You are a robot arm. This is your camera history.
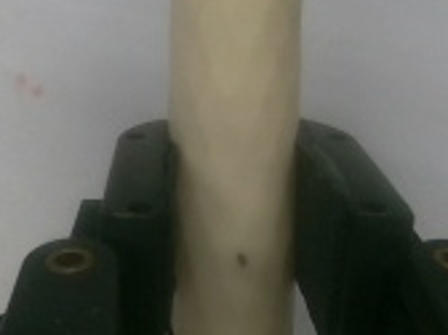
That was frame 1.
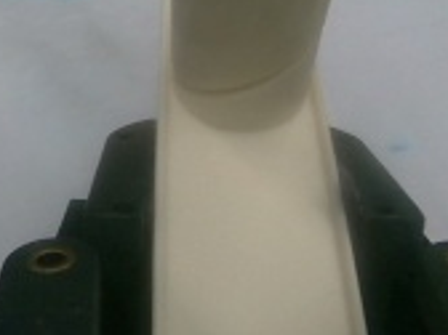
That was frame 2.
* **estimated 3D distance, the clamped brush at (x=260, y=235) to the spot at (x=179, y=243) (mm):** 12
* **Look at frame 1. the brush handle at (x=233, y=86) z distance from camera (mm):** 92
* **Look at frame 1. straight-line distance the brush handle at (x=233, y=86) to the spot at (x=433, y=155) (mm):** 86
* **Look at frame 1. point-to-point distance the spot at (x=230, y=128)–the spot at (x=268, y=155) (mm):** 7
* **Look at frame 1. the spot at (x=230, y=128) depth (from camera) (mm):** 92
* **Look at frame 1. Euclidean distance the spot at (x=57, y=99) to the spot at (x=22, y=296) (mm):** 103
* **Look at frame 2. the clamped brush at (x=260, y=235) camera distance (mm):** 85
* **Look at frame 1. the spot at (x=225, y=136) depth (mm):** 92
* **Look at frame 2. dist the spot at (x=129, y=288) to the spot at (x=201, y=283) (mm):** 10
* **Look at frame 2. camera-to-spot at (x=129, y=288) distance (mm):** 79
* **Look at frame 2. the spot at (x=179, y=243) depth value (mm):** 83
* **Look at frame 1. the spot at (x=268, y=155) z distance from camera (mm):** 93
